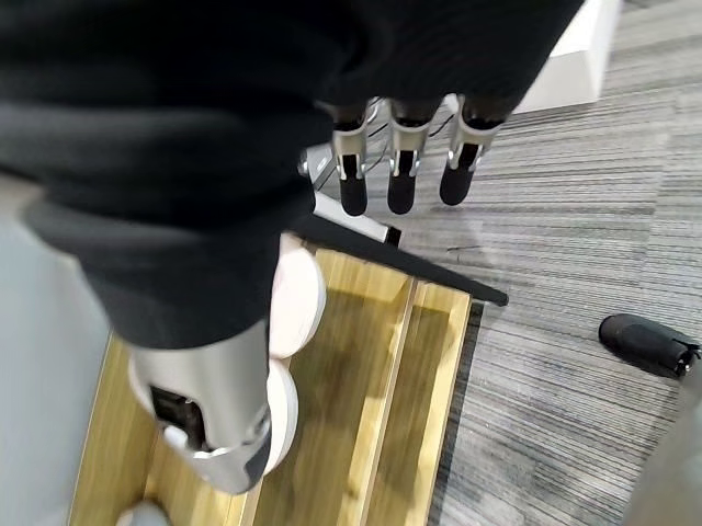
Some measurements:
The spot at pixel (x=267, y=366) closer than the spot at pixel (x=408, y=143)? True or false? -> true
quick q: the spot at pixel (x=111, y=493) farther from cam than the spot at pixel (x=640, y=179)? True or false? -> false
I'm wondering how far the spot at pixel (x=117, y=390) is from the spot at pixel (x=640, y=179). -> 78.7 centimeters
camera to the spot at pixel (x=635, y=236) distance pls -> 52.4 centimeters
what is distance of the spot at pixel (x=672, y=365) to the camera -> 44.3 centimeters
